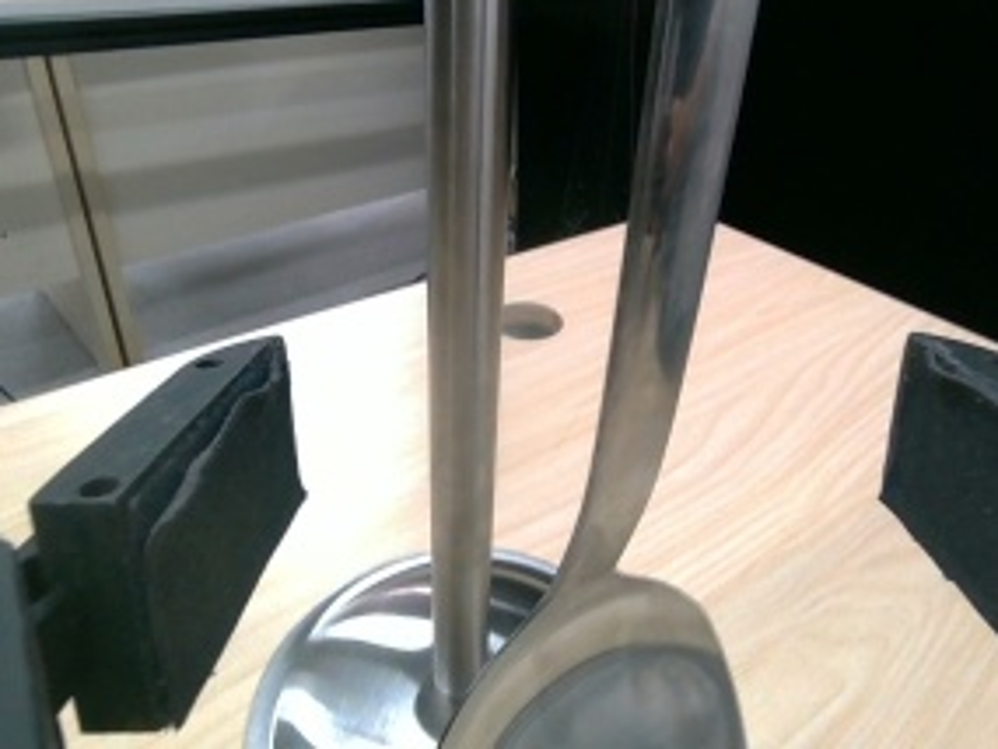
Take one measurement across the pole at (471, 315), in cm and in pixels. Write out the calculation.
Actual span ≈ 1.6 cm
Edge pixels: (428, 315), (499, 315)
Span in the image = 499 - 428 = 71 px
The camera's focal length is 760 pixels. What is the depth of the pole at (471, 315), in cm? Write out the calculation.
Depth = focal length * actual span / span in the image = 760 * 1.6 / 71 = 17.1 cm
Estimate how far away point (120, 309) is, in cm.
137.1
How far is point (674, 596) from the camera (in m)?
0.173
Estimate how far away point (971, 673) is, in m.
0.296
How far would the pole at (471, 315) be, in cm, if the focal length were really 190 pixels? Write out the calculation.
Depth = focal length * actual span / span in the image = 190 * 1.6 / 71 = 4.3 cm
